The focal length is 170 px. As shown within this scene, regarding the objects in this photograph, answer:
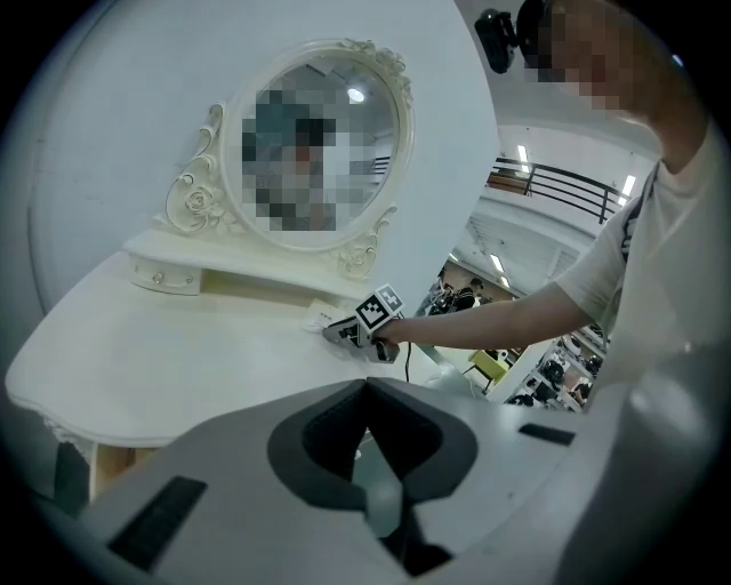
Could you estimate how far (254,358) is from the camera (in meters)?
0.27

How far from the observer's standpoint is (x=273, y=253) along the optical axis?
1.506 feet

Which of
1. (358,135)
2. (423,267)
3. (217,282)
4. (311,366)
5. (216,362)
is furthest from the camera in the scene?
(423,267)

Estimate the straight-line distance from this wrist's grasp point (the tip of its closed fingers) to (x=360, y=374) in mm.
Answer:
283

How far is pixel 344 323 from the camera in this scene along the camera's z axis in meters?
0.39

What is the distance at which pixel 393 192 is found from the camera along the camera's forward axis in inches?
22.10

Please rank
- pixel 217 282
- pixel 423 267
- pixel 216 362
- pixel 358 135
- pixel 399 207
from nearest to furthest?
pixel 216 362
pixel 217 282
pixel 358 135
pixel 399 207
pixel 423 267

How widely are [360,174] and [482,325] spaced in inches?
22.15

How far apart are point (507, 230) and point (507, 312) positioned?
10.954 ft

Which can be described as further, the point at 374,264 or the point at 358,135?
the point at 374,264

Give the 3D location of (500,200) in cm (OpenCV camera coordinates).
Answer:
(209.9, -142.0, 201.7)

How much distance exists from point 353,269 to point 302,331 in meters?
0.32

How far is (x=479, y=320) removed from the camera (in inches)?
10.95

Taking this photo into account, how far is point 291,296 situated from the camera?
1.737 ft

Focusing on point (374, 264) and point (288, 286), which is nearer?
point (288, 286)

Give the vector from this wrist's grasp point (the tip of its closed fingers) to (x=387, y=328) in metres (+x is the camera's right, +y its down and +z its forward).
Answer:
(0.044, 0.016, 0.234)

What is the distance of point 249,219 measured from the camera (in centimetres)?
37.7

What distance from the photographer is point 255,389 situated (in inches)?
8.72

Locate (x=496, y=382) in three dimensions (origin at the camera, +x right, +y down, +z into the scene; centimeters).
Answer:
(233.1, 153.5, 237.4)

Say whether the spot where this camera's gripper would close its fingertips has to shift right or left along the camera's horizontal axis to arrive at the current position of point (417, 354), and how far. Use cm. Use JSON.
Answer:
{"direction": "right", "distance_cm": 18.7}

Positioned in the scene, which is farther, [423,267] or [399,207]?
[423,267]

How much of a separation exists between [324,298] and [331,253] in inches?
6.19

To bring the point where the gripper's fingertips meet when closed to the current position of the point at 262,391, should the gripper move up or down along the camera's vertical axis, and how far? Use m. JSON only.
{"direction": "down", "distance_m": 0.096}

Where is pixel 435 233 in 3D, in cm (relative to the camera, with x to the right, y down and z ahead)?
(37.9, -31.2, 82.5)

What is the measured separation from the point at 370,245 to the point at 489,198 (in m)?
2.86

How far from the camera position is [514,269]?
361.3cm

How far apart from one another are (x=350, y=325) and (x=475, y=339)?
0.843ft
